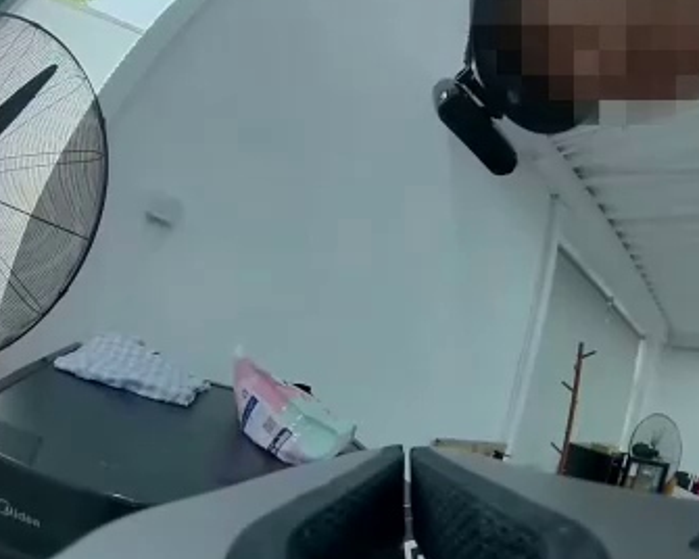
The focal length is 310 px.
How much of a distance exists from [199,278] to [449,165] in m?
1.27

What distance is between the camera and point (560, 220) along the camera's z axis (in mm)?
1945

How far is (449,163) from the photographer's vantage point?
5.005 feet

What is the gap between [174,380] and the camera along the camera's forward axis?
595mm

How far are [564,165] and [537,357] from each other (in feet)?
4.76

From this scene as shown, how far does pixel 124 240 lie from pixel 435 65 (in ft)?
5.46

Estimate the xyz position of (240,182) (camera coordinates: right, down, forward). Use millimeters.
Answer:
(-396, -347, 1110)

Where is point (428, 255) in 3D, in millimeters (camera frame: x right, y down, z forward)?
(376, -117, 1466)

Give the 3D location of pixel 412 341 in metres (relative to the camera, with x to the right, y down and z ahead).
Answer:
(0.287, 0.289, 1.424)

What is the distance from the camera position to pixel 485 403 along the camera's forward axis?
164.6 cm

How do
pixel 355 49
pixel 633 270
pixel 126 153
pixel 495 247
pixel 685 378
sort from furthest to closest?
pixel 685 378 → pixel 633 270 → pixel 495 247 → pixel 355 49 → pixel 126 153

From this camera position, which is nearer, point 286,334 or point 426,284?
point 286,334

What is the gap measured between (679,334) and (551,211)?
175.95 inches

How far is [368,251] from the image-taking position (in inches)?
52.19

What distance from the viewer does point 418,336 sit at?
4.714 feet

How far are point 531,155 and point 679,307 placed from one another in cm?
384.6

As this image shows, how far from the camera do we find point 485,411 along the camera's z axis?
5.418 feet

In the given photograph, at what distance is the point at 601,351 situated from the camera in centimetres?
254.7

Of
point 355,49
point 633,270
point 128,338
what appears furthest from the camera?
point 633,270

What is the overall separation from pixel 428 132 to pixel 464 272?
0.75m

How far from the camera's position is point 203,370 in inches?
41.21

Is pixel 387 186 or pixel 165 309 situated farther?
pixel 387 186

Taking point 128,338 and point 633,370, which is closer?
point 128,338
